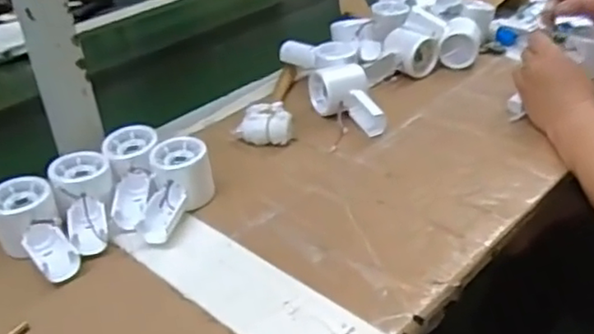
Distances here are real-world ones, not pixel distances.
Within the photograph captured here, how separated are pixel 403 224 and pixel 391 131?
176 mm

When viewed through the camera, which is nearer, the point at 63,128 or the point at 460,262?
the point at 460,262

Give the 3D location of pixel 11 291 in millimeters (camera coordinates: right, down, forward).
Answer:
(-255, 111, 579)

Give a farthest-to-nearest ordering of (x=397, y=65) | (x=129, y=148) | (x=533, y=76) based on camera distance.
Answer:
(x=397, y=65), (x=533, y=76), (x=129, y=148)

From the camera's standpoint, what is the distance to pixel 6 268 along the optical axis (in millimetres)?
601

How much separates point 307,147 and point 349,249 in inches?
7.38

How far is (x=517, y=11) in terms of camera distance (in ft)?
3.624

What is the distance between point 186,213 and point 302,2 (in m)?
1.200

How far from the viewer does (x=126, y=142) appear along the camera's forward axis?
0.702 m

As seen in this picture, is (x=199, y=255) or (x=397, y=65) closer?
(x=199, y=255)

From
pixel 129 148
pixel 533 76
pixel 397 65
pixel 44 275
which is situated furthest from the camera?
pixel 397 65

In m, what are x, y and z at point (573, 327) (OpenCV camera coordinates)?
(0.525, 0.305, 1.218)

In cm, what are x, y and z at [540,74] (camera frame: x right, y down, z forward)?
(28.8, -10.9, 76.3)

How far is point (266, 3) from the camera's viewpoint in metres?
1.685

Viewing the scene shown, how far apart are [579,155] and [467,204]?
133 mm

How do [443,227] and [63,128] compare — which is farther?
[63,128]

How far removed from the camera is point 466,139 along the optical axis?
775 millimetres

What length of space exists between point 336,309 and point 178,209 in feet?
0.644

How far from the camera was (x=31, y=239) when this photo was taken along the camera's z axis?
608 mm

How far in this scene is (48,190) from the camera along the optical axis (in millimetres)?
639

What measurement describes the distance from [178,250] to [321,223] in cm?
14.3

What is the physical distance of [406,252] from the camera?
60.7 cm

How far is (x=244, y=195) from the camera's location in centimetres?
69.1
